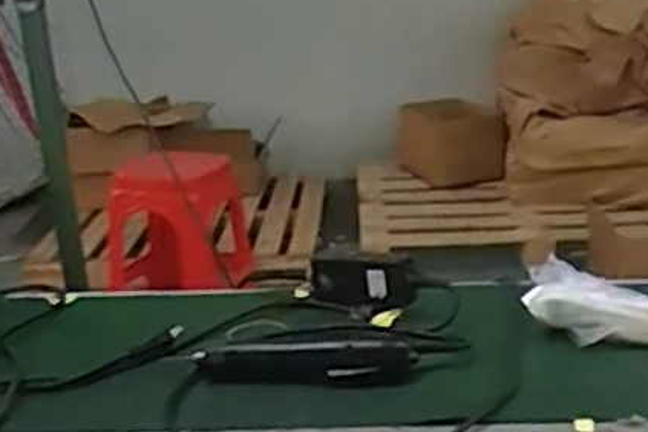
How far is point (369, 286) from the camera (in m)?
0.98
